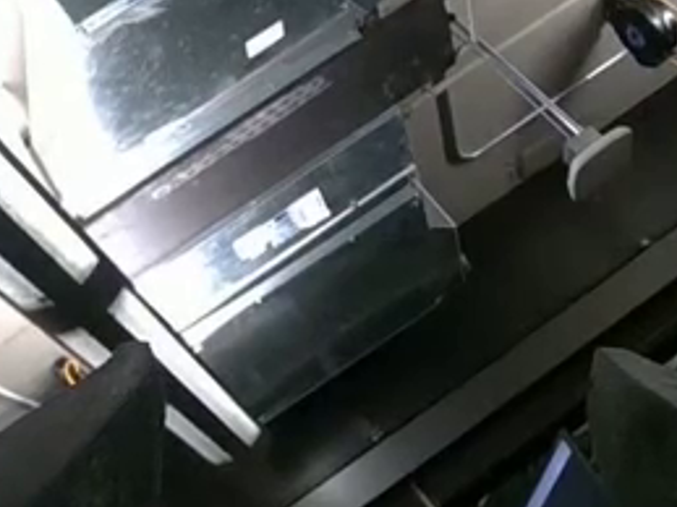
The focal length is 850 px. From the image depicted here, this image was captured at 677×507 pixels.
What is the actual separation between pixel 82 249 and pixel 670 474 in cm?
184.1

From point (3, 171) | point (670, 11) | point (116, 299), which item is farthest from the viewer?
point (670, 11)

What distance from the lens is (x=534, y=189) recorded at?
3.65m

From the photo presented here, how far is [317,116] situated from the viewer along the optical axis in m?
2.36

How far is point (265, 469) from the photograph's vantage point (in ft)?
11.47

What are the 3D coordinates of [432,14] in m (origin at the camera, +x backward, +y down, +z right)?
(-2.421, -0.686, 0.268)

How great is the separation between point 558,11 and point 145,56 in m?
1.92

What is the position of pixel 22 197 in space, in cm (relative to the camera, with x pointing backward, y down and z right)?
(-159.9, -10.8, -60.5)

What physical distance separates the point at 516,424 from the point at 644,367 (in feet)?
11.46

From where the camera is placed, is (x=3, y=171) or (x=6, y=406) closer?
(x=3, y=171)

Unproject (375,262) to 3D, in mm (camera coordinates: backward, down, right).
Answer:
(-2985, 30, 127)

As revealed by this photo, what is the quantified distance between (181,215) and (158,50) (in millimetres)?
647

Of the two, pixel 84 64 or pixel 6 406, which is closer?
pixel 84 64

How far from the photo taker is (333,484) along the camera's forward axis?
3.43 m

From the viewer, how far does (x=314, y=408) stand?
11.579 feet

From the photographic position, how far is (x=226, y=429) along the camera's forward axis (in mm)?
2794

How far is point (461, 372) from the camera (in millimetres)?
3483

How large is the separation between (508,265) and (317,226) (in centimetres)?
119.0

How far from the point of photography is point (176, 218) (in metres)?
2.33

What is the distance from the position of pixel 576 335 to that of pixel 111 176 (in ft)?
6.89

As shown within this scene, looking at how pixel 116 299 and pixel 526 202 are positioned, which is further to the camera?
pixel 526 202

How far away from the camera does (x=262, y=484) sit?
136.97 inches

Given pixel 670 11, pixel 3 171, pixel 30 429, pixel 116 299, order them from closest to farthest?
pixel 30 429 < pixel 3 171 < pixel 116 299 < pixel 670 11
